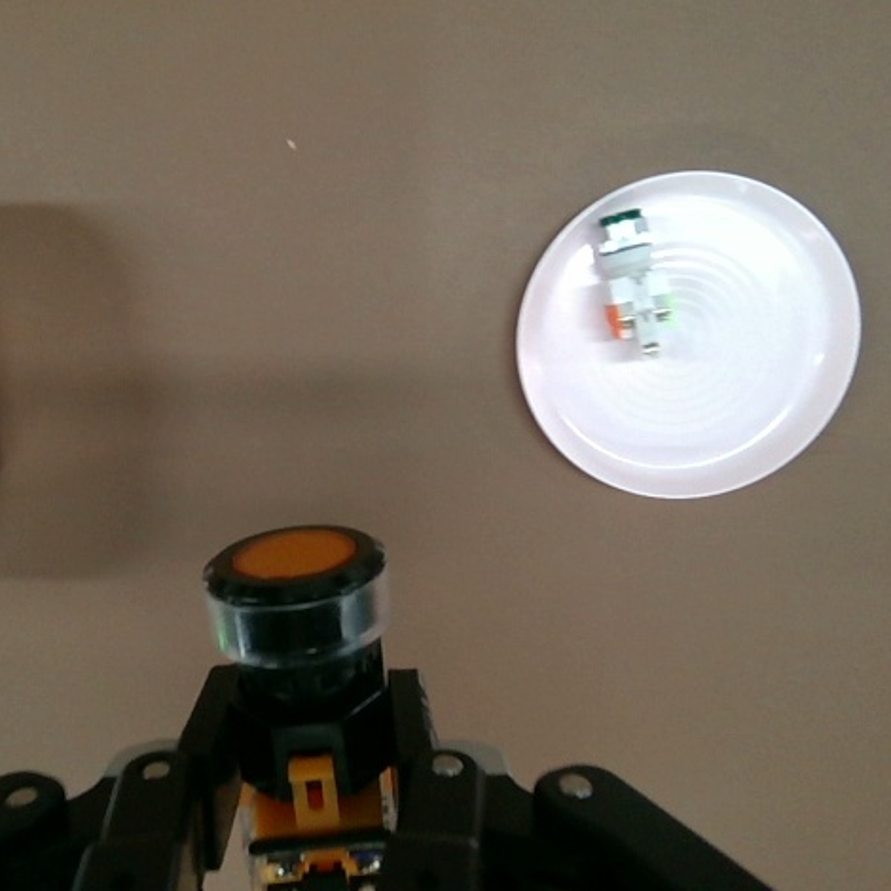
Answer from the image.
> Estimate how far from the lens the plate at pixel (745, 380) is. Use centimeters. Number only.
42.6
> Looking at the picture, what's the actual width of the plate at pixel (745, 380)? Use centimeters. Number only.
18.8
